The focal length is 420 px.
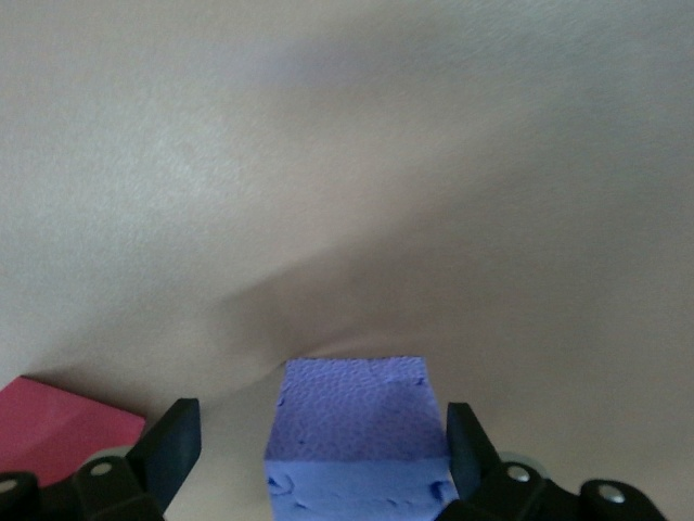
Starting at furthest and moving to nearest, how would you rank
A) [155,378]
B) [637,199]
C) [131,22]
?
[155,378] > [637,199] > [131,22]

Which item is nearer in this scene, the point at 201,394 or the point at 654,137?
the point at 654,137

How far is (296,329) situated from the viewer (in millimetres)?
183

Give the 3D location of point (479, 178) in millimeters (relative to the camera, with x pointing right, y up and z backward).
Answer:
(51, 34, -164)

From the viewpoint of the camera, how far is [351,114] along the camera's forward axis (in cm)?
15.5

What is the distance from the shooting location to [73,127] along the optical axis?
0.503ft

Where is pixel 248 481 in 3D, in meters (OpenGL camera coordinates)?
(-0.051, -0.109, -0.211)

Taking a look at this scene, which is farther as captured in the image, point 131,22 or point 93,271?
point 93,271

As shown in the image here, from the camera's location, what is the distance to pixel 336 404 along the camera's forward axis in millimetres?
158

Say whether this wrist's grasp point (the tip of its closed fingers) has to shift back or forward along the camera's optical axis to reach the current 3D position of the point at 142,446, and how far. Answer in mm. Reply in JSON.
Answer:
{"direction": "back", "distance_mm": 47}

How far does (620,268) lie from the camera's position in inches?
7.00

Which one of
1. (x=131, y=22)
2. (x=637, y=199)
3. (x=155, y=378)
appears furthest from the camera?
(x=155, y=378)

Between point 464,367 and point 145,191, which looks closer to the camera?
point 145,191

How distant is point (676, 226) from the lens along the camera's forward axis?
0.172 m

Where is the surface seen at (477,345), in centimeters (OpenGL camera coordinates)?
(5.7, -3.6, -18.8)

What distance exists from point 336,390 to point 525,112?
0.128 m

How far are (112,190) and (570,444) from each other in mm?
239

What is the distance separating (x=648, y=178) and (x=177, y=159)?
18.4cm

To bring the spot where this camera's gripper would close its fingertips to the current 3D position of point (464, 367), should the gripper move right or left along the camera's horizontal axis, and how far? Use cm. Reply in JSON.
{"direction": "right", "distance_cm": 6.3}

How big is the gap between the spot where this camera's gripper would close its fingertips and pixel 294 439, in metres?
0.024

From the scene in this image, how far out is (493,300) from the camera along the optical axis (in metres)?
0.181

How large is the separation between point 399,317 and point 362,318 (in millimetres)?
16

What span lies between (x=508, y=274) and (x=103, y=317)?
17.3 centimetres

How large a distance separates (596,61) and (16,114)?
21.1cm

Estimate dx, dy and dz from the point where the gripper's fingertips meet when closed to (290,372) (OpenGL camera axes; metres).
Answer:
(-0.015, 0.017, -0.014)

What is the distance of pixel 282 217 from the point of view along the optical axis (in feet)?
0.547

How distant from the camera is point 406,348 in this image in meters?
0.188
